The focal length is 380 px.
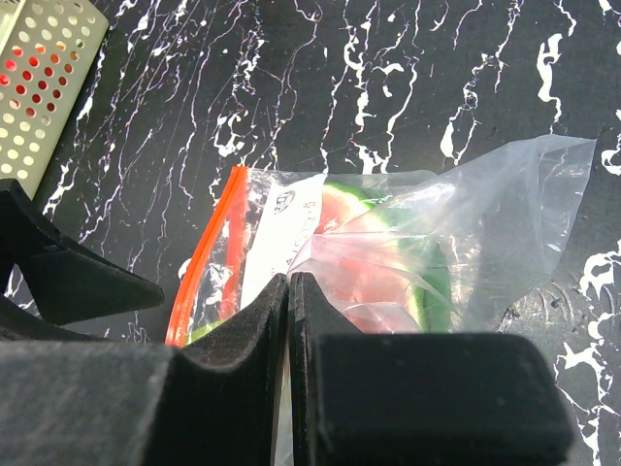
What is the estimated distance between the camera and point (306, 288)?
12.6cm

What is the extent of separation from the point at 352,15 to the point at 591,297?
278 millimetres

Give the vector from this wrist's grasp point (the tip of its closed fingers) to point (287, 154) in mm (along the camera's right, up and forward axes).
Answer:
(-11, 83, 161)

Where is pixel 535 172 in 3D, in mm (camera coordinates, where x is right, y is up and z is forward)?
(145, 42, 246)

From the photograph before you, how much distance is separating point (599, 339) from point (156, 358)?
0.260 meters

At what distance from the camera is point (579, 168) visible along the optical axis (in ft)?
0.789

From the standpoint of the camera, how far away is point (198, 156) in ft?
1.114

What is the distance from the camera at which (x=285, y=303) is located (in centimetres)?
12.9

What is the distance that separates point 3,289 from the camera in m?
0.200

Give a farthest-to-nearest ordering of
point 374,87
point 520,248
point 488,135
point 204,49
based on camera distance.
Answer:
point 204,49, point 374,87, point 488,135, point 520,248

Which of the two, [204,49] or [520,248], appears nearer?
[520,248]

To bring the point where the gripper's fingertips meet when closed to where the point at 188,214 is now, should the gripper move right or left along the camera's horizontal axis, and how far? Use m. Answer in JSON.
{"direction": "left", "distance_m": 0.097}

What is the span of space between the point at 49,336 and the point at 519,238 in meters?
0.262

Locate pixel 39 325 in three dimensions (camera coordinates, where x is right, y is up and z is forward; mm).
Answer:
(-122, -40, 170)

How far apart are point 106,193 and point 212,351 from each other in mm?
344

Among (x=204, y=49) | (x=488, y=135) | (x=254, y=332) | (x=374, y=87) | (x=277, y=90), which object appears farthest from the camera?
(x=204, y=49)

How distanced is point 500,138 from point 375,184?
0.295 ft

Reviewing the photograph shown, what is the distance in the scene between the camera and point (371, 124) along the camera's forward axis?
0.963 ft

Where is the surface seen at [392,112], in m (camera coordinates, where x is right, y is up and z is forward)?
(0.062, 0.095, 0.291)

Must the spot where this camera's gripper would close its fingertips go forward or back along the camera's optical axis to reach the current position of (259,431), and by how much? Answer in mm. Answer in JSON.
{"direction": "back", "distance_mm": 66}

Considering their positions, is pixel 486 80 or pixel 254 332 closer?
pixel 254 332

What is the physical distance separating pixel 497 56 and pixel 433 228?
0.142 m

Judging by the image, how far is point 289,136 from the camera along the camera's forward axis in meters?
0.315

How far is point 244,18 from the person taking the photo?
36.0 cm

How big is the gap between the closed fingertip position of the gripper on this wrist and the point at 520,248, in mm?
165

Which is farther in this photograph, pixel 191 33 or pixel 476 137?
pixel 191 33

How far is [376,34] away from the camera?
1.019 ft
